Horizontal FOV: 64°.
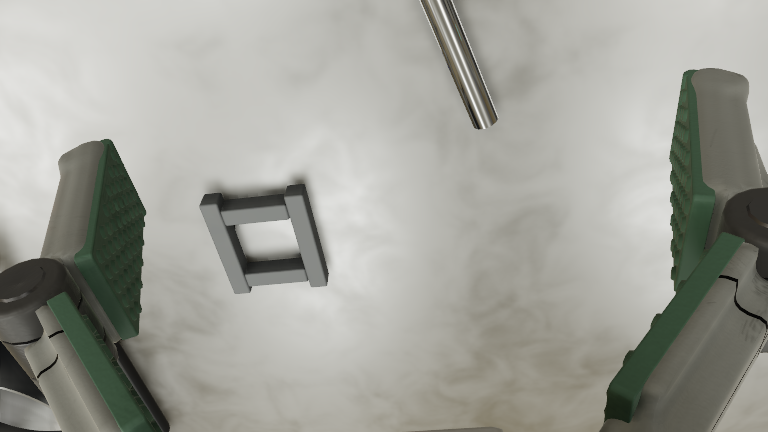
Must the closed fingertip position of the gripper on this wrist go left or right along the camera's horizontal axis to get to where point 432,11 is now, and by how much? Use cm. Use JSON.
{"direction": "right", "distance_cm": 3.0}

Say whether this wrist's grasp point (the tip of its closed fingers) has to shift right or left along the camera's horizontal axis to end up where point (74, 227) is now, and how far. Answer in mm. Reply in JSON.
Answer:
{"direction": "left", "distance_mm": 65}

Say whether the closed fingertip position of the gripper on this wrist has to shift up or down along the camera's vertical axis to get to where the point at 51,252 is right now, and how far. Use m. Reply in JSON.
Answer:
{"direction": "down", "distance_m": 0.025}

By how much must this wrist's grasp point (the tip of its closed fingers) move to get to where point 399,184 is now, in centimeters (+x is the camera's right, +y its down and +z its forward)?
(1.1, -0.8, 35.2)

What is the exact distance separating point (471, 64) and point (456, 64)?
0.035 ft

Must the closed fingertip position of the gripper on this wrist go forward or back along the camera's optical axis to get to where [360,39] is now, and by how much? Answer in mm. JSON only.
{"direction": "forward", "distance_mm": 276}

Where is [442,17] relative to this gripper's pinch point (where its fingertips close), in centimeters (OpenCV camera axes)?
(3.7, -11.2, 24.5)

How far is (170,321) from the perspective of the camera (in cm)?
61.9

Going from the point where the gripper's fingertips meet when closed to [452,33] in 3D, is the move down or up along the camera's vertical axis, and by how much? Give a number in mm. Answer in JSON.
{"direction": "up", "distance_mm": 104}

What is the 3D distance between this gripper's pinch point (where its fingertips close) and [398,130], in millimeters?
324

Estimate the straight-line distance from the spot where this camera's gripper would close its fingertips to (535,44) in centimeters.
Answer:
31.2

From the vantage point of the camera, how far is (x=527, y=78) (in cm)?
44.9

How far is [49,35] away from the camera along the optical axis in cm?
43.6

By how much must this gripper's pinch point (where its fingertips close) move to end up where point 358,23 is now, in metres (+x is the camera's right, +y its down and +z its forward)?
(-0.019, -0.116, 0.269)

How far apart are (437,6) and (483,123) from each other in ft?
0.307

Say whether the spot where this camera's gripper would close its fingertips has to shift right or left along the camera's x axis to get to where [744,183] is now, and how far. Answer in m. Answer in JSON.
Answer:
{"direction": "right", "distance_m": 0.062}

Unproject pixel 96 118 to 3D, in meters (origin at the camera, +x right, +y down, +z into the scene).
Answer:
(-0.223, -0.076, 0.477)

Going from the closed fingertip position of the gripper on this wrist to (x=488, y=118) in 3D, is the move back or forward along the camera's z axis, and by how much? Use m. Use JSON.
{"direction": "forward", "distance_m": 0.290}

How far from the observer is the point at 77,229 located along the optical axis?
0.125 metres
